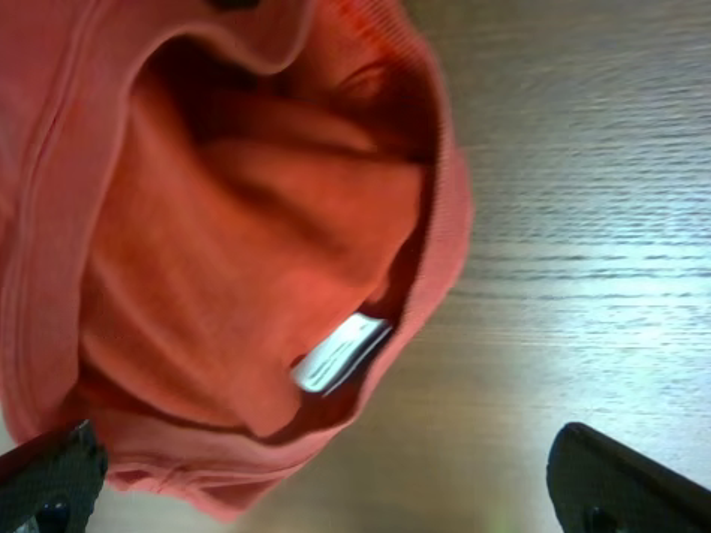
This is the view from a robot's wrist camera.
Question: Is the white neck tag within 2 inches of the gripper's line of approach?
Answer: Yes.

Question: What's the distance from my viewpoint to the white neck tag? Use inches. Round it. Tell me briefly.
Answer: Approximately 6 inches.

